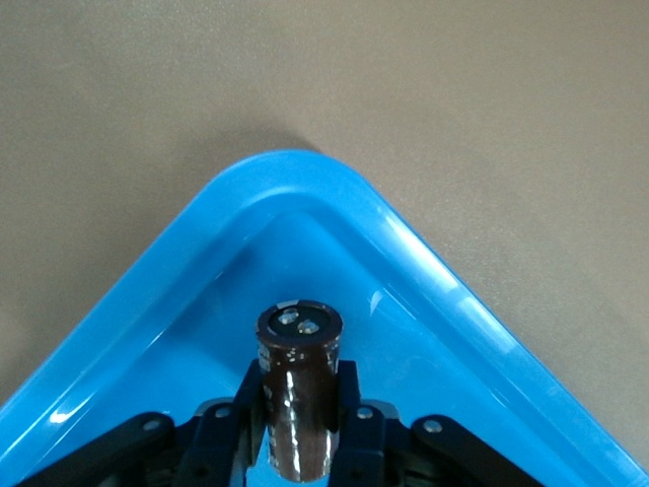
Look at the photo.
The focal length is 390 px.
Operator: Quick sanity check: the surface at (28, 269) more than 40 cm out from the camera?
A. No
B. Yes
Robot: A
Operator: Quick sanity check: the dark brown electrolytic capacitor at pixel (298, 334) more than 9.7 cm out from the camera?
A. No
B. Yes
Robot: B
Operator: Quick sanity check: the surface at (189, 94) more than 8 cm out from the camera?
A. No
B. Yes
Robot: B
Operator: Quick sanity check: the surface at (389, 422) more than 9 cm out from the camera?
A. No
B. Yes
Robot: B
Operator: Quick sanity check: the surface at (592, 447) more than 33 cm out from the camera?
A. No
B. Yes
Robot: A
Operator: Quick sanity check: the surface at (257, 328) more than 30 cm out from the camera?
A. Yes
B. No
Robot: B
